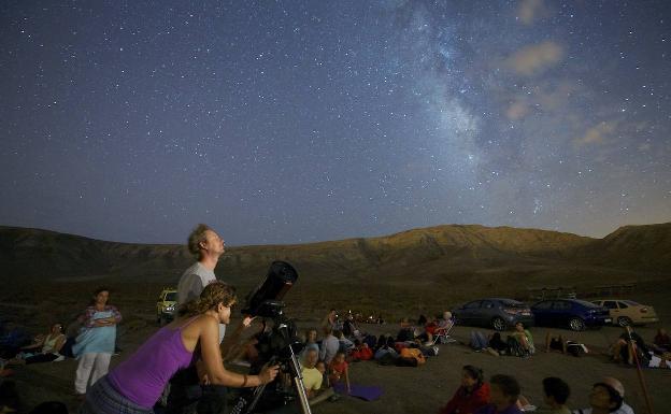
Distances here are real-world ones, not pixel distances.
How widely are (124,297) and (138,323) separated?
25644 mm

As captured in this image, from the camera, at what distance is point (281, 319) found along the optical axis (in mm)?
2797

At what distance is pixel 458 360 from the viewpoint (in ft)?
34.8

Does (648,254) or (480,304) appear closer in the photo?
(480,304)

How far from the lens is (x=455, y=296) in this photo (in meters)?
44.5

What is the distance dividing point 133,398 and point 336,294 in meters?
46.0

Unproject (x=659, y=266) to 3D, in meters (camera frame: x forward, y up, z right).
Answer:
(63.75, -9.88, 54.17)

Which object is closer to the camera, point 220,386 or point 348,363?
point 220,386

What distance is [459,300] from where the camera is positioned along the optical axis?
39.3 metres

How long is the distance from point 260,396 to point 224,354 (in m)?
0.46

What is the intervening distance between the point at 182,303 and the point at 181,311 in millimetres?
195

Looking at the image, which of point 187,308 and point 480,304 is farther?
point 480,304

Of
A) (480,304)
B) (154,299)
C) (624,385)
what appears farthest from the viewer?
(154,299)

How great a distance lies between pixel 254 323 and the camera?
60.6 ft

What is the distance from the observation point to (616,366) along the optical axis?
9.76m

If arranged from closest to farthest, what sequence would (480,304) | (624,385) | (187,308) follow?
1. (187,308)
2. (624,385)
3. (480,304)

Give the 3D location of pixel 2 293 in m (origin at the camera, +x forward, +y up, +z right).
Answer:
(46.91, -10.58, -40.91)

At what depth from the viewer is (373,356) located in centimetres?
1071

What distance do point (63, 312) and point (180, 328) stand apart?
94.8ft

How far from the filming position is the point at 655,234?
3110 inches

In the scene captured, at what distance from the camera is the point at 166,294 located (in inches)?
733

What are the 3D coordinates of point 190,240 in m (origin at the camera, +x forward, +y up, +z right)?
(3.34, -0.29, -1.27)

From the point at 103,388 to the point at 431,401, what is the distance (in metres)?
6.27
